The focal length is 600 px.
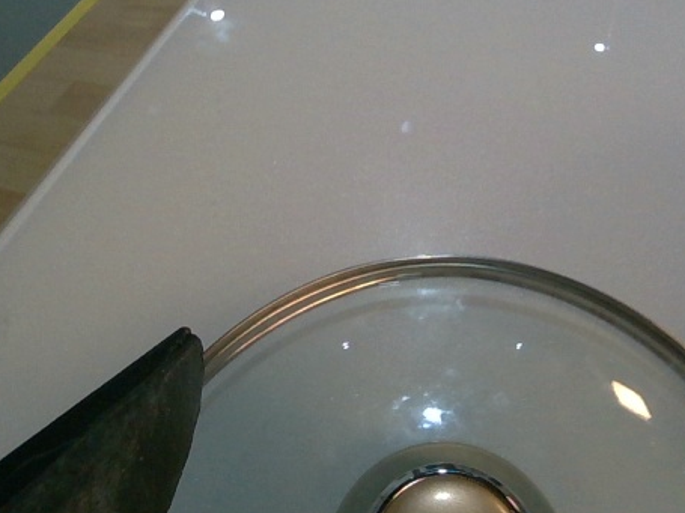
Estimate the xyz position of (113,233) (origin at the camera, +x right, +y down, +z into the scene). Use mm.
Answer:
(-113, -12, 309)

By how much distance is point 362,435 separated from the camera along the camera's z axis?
0.229 meters

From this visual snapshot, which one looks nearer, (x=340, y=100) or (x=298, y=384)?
(x=298, y=384)

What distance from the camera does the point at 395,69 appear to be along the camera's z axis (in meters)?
0.361

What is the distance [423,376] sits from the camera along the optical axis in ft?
0.781

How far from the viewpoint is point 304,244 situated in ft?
0.943

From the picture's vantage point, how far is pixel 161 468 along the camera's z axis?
91 millimetres

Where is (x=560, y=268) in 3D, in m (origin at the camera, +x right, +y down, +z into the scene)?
(0.096, 0.005, 0.259)

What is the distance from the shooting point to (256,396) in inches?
9.54

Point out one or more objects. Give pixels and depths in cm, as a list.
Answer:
- lid [438,352]: 24.3 cm

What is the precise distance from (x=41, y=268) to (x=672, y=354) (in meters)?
0.286

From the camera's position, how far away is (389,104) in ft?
1.125

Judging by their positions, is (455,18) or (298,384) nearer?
(298,384)

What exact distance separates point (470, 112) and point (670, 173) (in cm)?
11.0

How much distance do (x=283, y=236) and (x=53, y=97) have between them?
5.087 feet

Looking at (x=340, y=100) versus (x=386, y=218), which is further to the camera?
(x=340, y=100)

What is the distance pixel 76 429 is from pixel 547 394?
18.9cm

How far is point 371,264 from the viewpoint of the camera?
26.9cm
